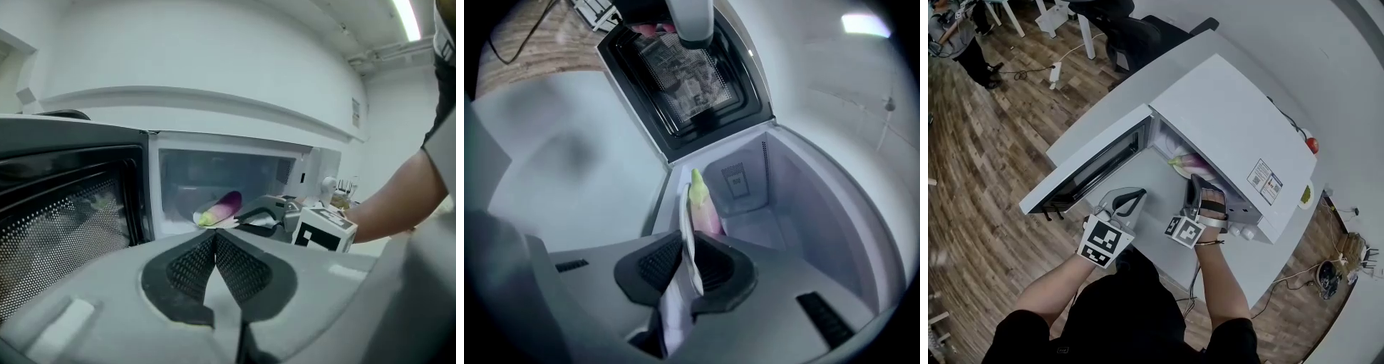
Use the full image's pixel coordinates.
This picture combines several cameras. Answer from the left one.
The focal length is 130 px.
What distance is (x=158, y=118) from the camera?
42.05 inches

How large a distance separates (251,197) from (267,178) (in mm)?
125

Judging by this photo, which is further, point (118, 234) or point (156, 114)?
point (156, 114)

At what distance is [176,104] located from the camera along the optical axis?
1066 mm

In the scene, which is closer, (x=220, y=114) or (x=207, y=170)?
(x=207, y=170)

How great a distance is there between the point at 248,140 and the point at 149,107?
129.8 cm

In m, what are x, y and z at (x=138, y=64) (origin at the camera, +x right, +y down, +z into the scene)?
(-0.829, -1.085, 0.735)

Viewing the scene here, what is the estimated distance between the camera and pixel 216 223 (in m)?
0.273

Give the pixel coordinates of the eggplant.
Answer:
(221, 207)

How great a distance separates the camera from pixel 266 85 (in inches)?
44.93

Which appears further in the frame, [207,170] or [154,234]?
[207,170]

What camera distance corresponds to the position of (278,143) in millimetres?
244

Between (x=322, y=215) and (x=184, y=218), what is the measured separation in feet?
0.953

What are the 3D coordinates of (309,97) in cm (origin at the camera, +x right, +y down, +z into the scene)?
(110.6, -107.3, 133.2)

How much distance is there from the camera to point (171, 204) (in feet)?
1.205

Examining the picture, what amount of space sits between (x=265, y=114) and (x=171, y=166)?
1.341 metres

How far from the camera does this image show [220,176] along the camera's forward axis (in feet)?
1.745

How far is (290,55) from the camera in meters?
1.088
